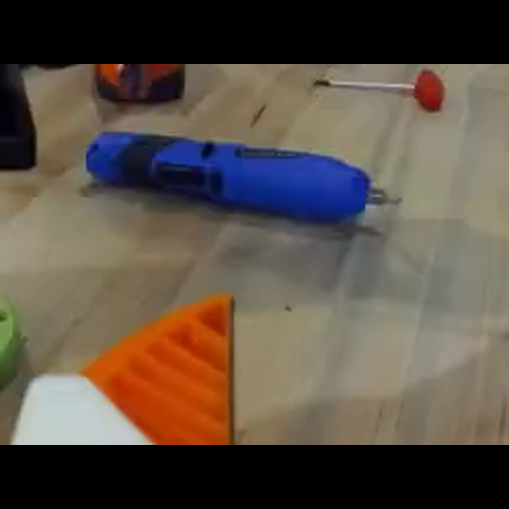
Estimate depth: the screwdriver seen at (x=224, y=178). 0.524 metres
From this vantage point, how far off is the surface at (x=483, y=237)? 0.543 metres
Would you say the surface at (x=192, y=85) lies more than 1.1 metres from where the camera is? no
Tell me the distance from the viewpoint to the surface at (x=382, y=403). 0.396 metres
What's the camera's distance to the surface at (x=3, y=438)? 0.354 metres
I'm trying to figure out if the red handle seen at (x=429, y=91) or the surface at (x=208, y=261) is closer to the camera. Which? the surface at (x=208, y=261)
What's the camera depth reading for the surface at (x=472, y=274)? 0.502 metres
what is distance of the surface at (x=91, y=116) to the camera 0.658 metres
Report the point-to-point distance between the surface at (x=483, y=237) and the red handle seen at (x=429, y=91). 0.231 metres
